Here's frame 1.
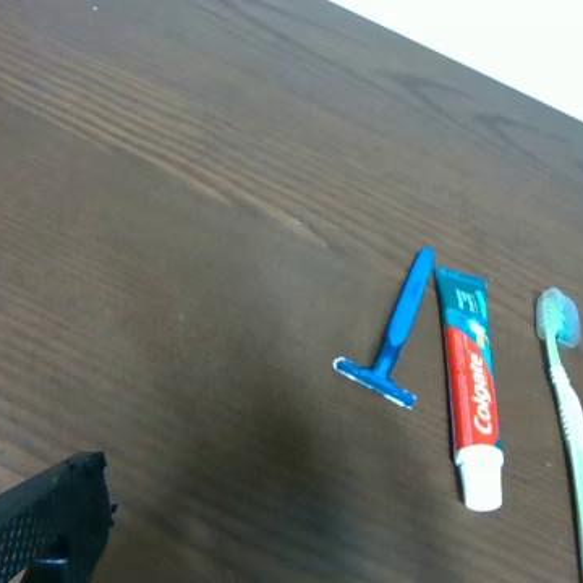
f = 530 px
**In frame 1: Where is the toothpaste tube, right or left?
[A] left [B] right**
B

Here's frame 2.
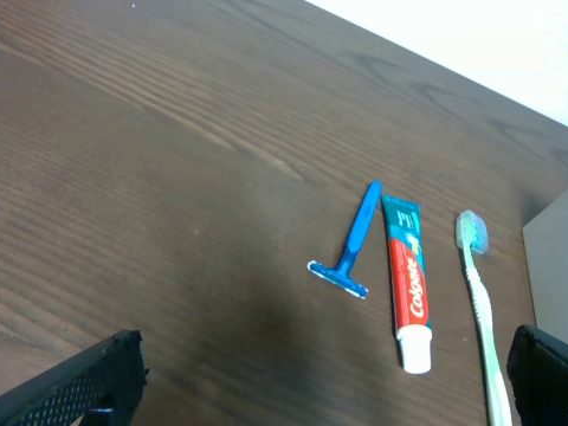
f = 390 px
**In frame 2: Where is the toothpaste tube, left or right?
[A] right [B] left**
A

